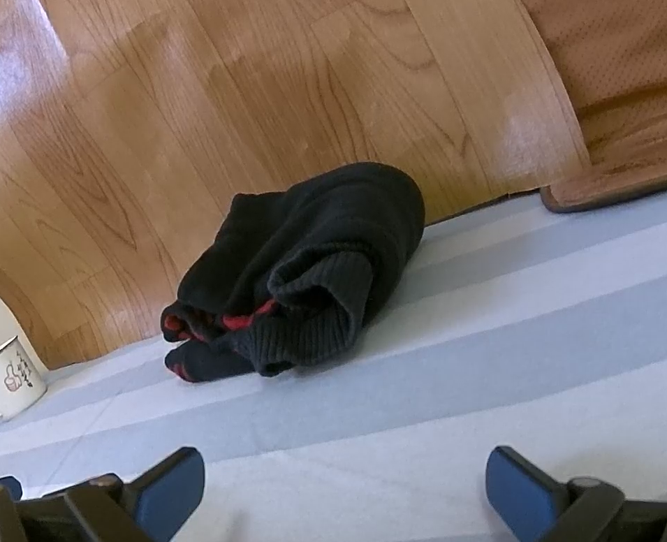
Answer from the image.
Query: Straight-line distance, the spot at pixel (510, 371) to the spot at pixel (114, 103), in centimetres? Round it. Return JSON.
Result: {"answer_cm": 42}
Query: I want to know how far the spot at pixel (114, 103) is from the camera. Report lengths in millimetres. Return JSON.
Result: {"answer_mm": 448}
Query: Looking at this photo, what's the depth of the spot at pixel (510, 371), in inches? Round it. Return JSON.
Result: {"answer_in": 8}
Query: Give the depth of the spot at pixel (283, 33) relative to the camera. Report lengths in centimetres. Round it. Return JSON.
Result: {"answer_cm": 39}
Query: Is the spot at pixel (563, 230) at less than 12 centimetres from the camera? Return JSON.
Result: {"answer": false}
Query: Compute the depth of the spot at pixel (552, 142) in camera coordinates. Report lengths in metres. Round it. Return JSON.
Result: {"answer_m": 0.36}
